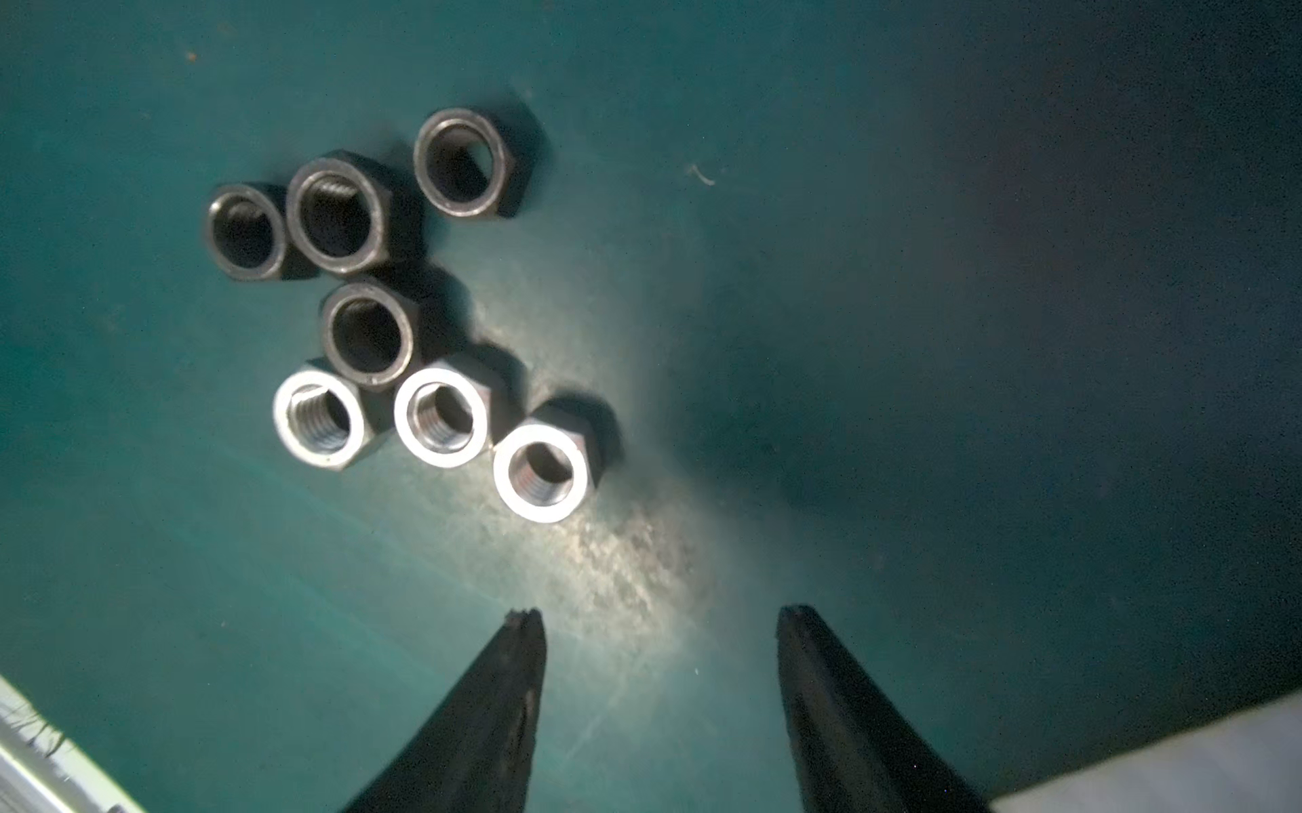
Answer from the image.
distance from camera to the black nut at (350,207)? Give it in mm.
Approx. 108 millimetres
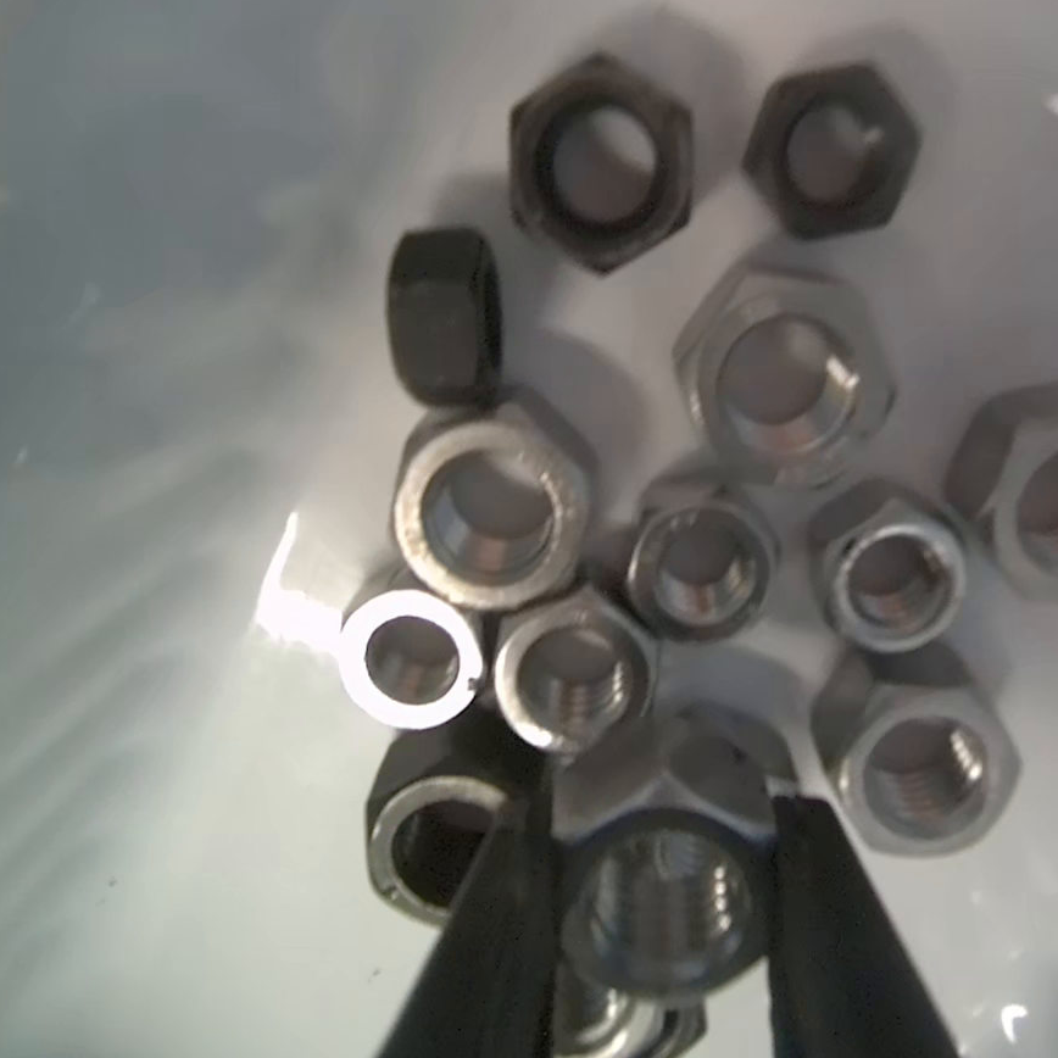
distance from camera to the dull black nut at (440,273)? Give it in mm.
Approx. 91 millimetres
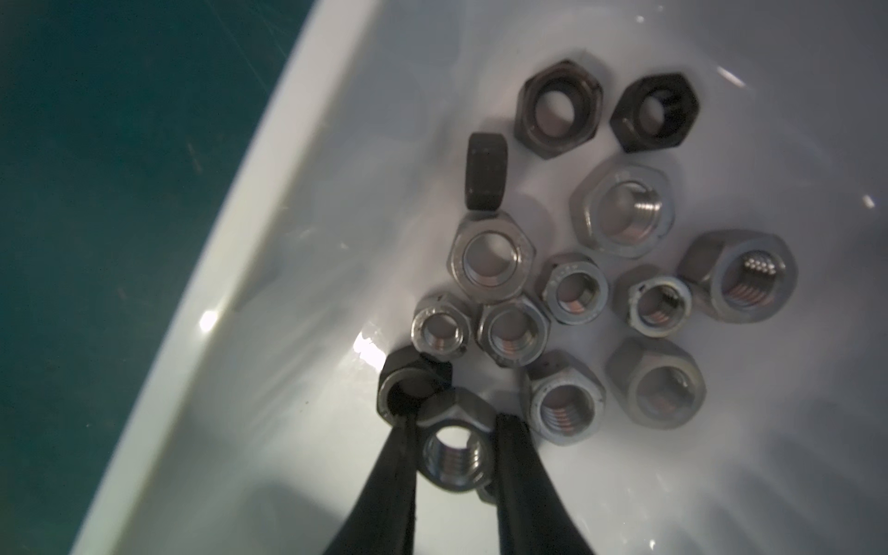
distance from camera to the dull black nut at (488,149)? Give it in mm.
Approx. 82 millimetres
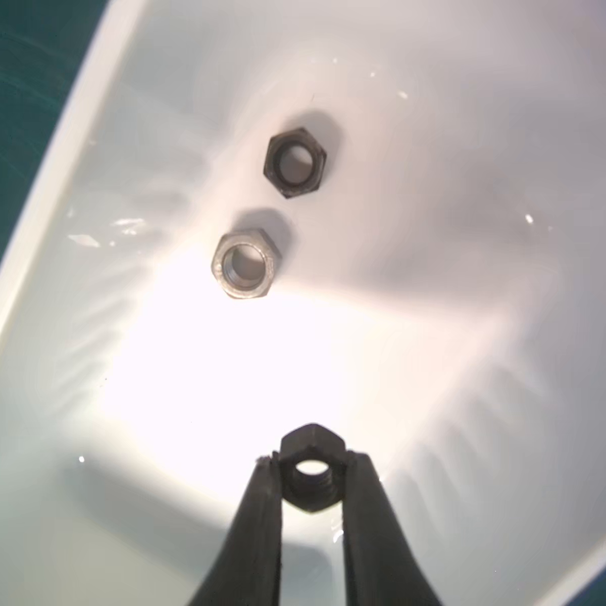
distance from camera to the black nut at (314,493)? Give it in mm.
Approx. 92 millimetres
